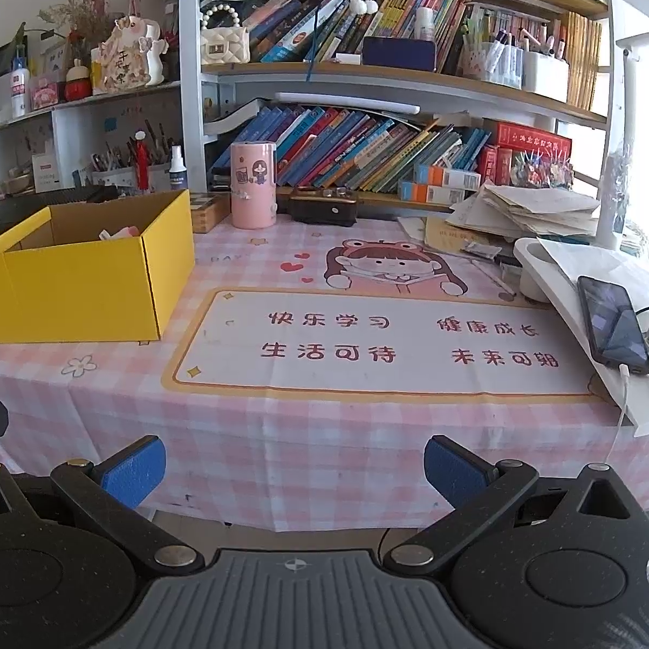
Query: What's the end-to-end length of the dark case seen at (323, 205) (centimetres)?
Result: 13.2 centimetres
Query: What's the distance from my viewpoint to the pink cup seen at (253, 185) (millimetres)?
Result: 686 millimetres
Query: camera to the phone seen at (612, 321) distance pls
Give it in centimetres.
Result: 34.5 centimetres
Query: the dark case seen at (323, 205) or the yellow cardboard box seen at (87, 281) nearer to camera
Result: the yellow cardboard box
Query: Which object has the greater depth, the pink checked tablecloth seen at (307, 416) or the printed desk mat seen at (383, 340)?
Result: the printed desk mat
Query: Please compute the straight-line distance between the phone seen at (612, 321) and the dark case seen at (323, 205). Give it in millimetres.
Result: 547 millimetres
